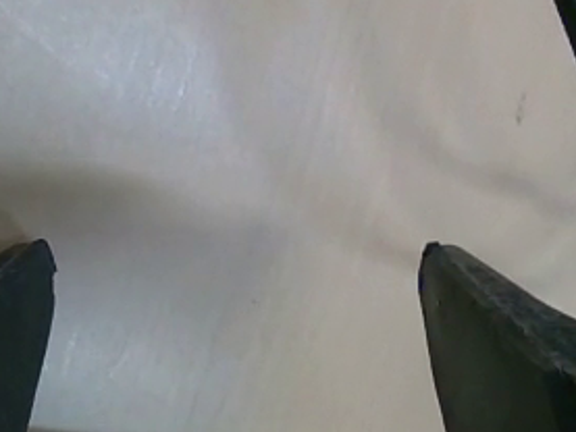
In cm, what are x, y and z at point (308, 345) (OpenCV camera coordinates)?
(0.5, 3.2, 20.5)

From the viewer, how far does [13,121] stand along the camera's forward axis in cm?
14.0

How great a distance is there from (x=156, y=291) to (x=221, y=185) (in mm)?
26

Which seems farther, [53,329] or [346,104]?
[346,104]

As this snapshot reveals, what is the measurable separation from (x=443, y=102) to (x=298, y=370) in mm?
81

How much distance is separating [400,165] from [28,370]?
0.111m

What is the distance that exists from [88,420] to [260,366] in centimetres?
4.5

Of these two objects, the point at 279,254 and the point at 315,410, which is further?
the point at 315,410

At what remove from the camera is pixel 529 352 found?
93 mm

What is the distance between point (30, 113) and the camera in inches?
5.58

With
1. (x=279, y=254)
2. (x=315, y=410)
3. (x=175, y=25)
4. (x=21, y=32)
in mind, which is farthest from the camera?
(x=315, y=410)

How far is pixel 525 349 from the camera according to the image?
95mm

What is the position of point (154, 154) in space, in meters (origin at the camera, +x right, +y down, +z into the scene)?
(-0.027, -0.012, 0.161)

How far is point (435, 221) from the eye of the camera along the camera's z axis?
0.229 meters

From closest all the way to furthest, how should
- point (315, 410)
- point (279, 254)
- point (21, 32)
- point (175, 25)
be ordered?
point (21, 32) < point (175, 25) < point (279, 254) < point (315, 410)

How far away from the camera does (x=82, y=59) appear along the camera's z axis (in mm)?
146

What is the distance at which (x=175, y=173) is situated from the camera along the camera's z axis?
0.544ft

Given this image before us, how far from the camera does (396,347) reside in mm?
229

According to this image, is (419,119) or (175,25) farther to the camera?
(419,119)

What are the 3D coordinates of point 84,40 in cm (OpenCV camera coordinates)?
(-3.7, -3.2, 14.5)

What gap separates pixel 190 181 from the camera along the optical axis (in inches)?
6.64

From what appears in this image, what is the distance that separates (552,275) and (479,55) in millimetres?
92

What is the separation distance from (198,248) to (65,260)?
31mm
